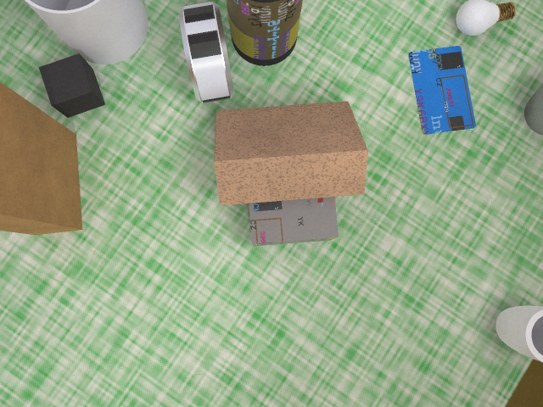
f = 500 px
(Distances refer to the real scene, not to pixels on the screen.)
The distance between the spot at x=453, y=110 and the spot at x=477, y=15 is 9.0 cm.
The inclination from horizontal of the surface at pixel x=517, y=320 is 89 degrees.
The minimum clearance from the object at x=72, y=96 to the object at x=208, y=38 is 9.2 cm.
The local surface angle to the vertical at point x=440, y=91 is 90 degrees.
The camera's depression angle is 83 degrees.
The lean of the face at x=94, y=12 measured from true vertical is 1 degree.
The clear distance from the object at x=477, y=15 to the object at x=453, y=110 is 1.2 cm.
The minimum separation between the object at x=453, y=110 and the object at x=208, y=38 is 17.9 cm.
